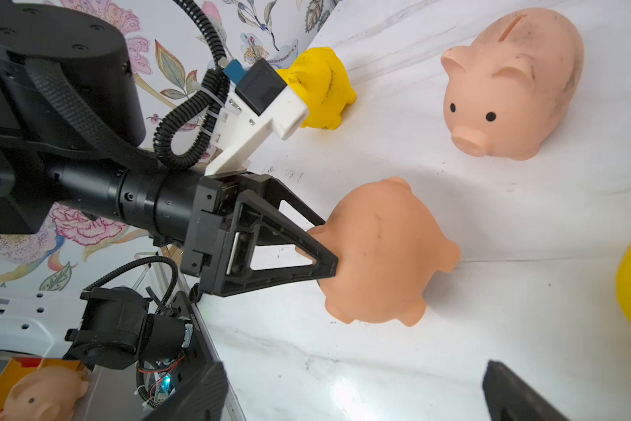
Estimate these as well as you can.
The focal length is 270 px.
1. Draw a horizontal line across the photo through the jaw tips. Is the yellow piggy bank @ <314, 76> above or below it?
In the photo, the yellow piggy bank @ <314, 76> is above the jaw tips.
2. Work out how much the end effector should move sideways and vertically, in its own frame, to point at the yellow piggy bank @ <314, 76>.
The gripper should go 0.058 meters left and 0.099 meters up.
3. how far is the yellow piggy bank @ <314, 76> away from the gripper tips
approx 0.395 meters
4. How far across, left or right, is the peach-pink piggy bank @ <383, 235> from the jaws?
That's 0.021 meters right.
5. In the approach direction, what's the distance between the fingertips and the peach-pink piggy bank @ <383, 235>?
0.105 meters from the fingertips.
